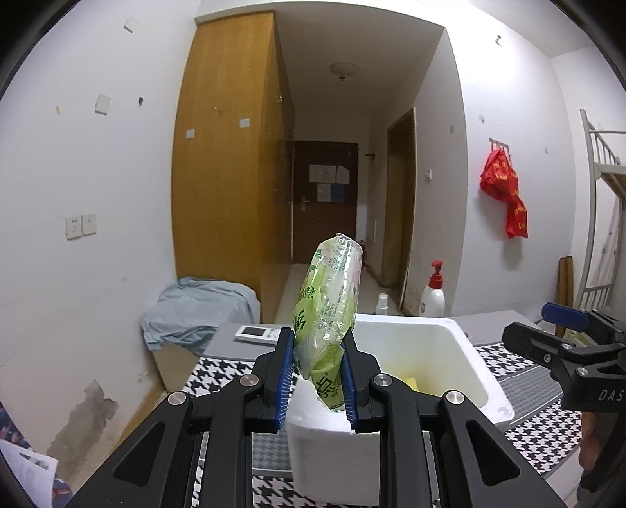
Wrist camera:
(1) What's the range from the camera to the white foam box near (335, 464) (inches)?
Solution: Somewhere near 5.5 inches.
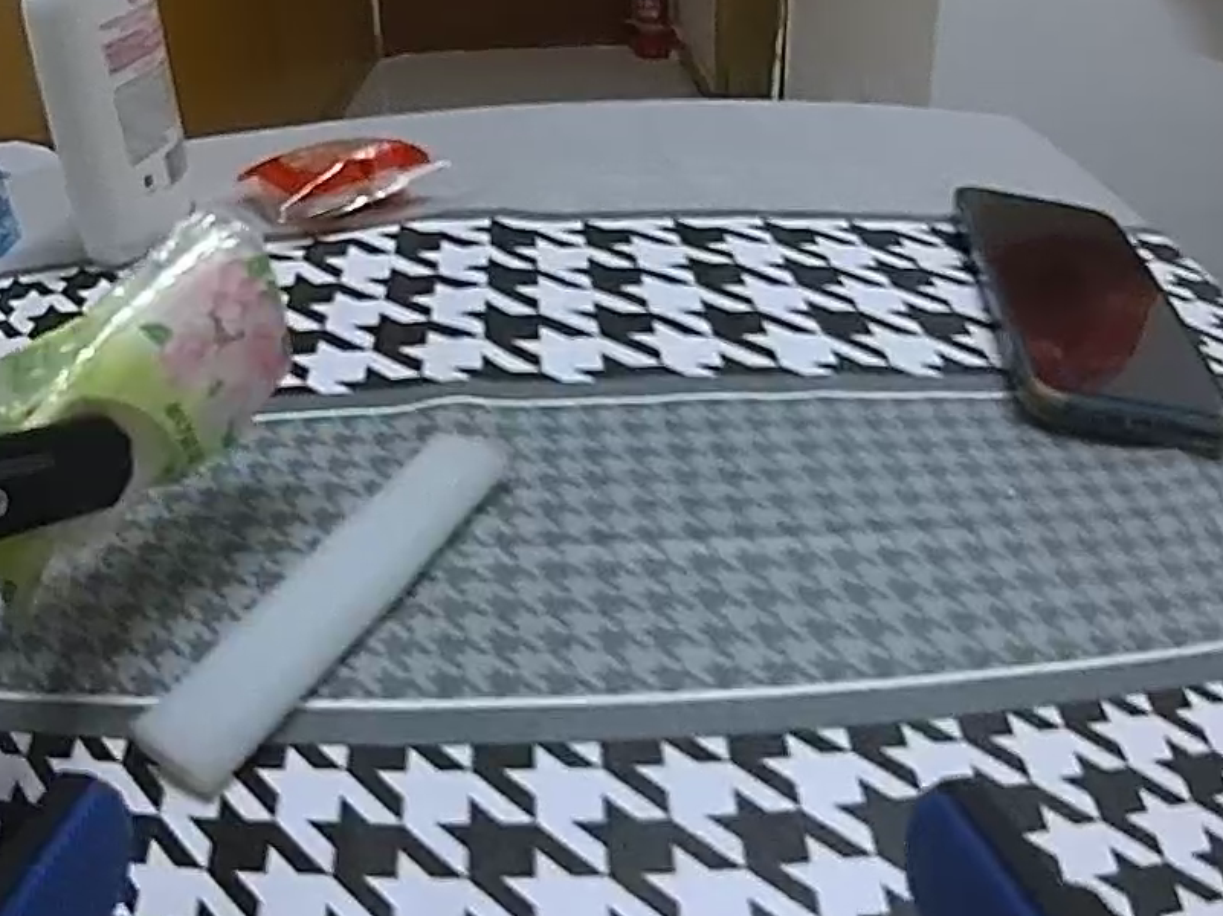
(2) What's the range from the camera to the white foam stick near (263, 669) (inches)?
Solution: Somewhere near 7.2 inches.
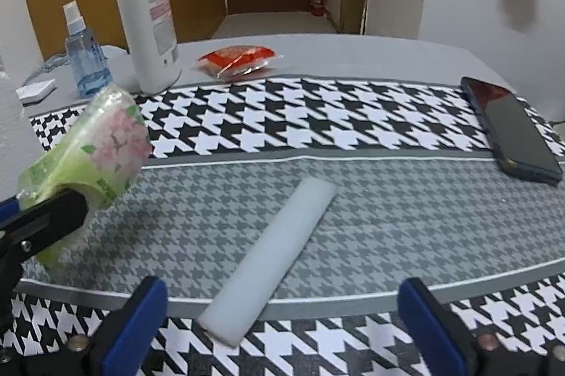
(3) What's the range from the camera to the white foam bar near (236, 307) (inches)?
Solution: Somewhere near 5.2 inches.
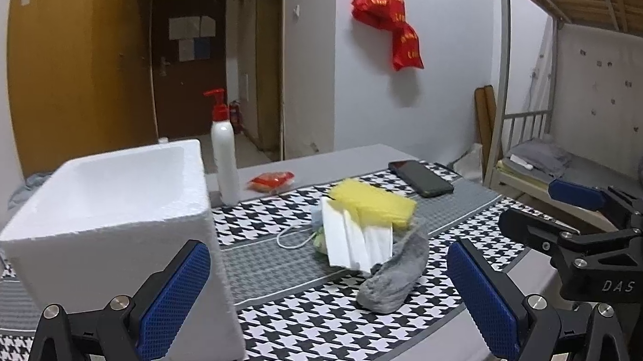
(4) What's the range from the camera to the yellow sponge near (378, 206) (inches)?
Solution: Somewhere near 14.5 inches.
